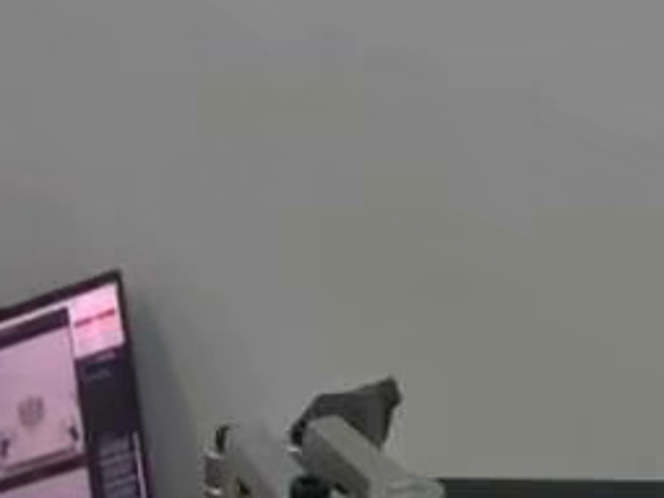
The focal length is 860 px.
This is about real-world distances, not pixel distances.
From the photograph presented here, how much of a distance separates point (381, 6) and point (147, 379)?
16.22 inches

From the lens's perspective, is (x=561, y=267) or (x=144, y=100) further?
(x=144, y=100)

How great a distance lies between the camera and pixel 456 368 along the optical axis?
0.750 meters

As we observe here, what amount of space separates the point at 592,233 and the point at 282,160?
286 millimetres

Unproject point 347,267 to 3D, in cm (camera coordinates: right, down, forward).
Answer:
(1.7, 1.6, 78.2)

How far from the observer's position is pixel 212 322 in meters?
0.842

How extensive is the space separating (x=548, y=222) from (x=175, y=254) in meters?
0.352

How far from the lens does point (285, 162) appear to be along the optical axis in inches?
31.38

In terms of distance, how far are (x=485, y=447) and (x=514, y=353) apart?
0.285ft

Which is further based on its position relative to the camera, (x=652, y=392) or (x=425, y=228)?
(x=425, y=228)

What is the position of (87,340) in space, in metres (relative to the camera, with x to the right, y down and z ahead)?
(-0.214, 0.081, 0.859)

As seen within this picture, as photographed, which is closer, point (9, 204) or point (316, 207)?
point (316, 207)

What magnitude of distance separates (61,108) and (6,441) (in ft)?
1.022

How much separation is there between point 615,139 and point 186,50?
403 millimetres

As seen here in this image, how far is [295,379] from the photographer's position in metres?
0.813

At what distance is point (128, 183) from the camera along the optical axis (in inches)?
34.02

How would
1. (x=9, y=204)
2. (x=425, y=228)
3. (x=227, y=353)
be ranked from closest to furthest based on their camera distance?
(x=425, y=228), (x=227, y=353), (x=9, y=204)

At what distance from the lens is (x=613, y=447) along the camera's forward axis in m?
0.701

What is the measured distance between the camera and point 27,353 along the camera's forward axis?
887 millimetres

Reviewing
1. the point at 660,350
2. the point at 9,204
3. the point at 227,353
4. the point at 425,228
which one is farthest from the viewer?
the point at 9,204

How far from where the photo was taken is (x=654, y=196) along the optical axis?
2.182ft

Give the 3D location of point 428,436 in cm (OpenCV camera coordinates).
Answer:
(8.7, 16.4, 76.6)

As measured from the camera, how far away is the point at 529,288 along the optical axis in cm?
71.6
